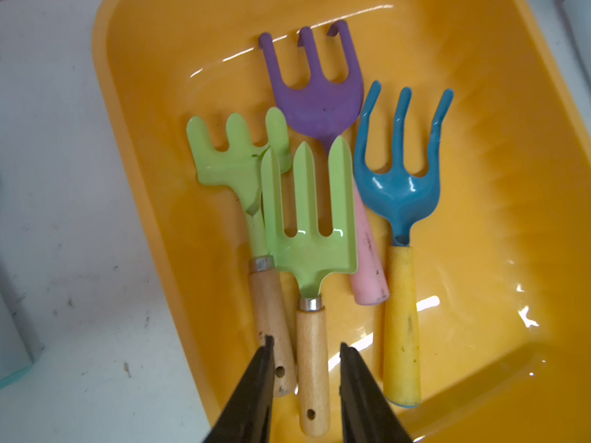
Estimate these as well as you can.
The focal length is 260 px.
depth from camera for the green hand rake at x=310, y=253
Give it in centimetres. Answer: ~18.9 cm.
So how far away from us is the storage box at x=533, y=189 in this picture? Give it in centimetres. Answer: ~17.9 cm.
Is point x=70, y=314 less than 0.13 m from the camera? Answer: No.
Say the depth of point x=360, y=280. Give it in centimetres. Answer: ~18.9 cm.
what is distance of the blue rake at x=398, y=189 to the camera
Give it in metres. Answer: ~0.201 m.
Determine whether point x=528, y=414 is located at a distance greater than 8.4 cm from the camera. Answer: Yes.
